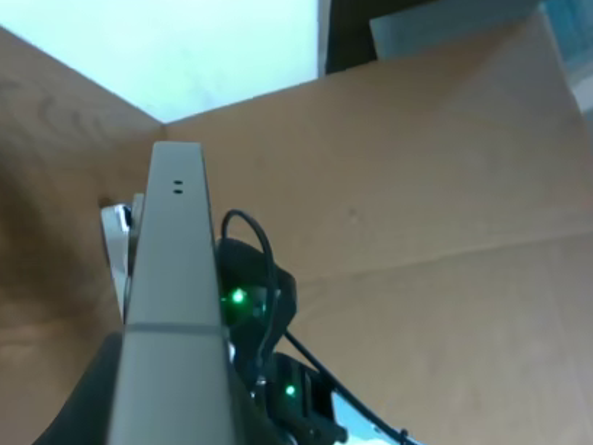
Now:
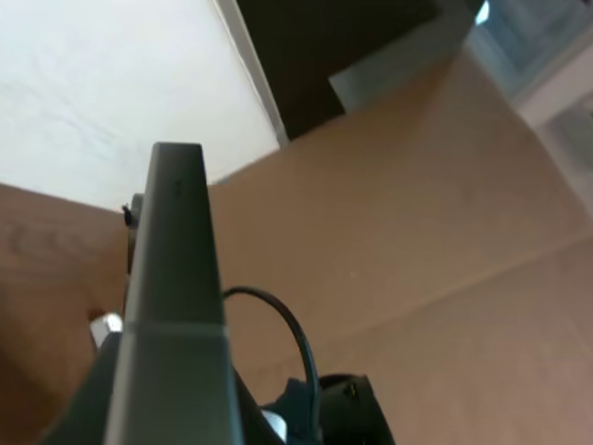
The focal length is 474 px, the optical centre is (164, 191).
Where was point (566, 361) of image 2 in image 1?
[537, 337]
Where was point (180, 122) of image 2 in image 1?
[233, 23]
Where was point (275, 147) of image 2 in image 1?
[312, 76]
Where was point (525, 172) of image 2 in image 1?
[560, 153]
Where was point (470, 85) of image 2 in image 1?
[533, 52]
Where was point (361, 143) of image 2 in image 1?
[401, 90]
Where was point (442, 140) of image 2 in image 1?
[486, 104]
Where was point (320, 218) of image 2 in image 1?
[340, 158]
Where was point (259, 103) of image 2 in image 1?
[316, 22]
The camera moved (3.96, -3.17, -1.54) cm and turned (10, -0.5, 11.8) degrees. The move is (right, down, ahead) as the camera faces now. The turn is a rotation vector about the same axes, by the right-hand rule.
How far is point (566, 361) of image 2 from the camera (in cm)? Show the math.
Match in image 1: (537, 337)
Lens distortion: small
Without the rotation = (537, 337) rotated by (-10, 0.5, -11.8) degrees = (598, 346)
Parallax in x = 598 - 566 = 32 px
Pixels from centre = 598 - 164 = 434 px
Depth = (focal length × move right - pixels from centre × move ahead) / parallax = (474 × 3.96 - 434 × (-1.54)) / 32 = (1877.04 - (-668.36)) / 32 = 2545.4 / 32 = 79.5 cm
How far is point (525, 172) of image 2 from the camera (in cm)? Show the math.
Match in image 1: (560, 153)
Lens distortion: small
Without the rotation = (560, 153) rotated by (-10, 0.5, -11.8) degrees = (554, 155)
Parallax in x = 554 - 525 = 29 px
Pixels from centre = 554 - 164 = 390 px
Depth = (focal length × move right - pixels from centre × move ahead) / parallax = (474 × 3.96 - 390 × (-1.54)) / 29 = (1877.04 - (-600.6)) / 29 = 2477.64 / 29 = 85.4 cm
